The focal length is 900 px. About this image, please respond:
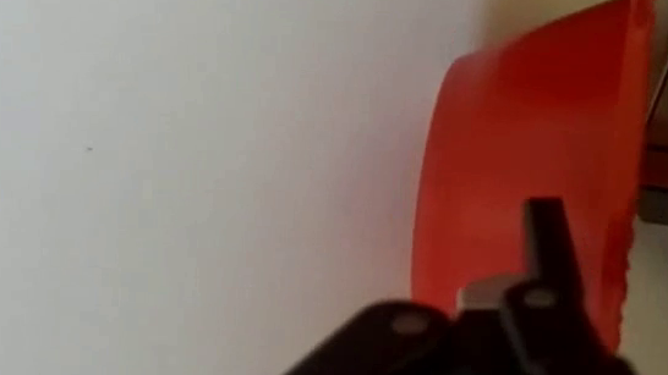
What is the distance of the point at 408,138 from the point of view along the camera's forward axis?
0.258 meters

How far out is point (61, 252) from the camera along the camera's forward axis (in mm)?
201

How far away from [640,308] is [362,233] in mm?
158

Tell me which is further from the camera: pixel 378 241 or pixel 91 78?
pixel 378 241

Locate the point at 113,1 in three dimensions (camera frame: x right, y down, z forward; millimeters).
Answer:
(-46, -40, 199)

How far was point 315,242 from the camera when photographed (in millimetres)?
243

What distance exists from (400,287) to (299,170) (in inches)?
2.07

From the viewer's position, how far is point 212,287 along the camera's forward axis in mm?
225

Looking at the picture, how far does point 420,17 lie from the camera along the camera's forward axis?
0.254 meters

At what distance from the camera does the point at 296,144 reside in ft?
0.768

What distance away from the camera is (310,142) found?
0.777 ft

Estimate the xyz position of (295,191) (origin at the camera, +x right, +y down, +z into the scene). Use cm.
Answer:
(-0.9, 0.1, 23.6)

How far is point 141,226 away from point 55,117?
0.031 m

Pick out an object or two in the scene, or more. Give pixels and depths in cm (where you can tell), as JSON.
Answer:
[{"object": "red bowl", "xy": [521, 117]}, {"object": "counter", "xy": [54, 66], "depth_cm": 19.4}]

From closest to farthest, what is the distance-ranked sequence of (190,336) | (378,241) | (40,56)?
(40,56)
(190,336)
(378,241)

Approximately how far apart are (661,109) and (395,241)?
0.104 meters

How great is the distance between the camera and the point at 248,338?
23.4cm

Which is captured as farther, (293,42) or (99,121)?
(293,42)
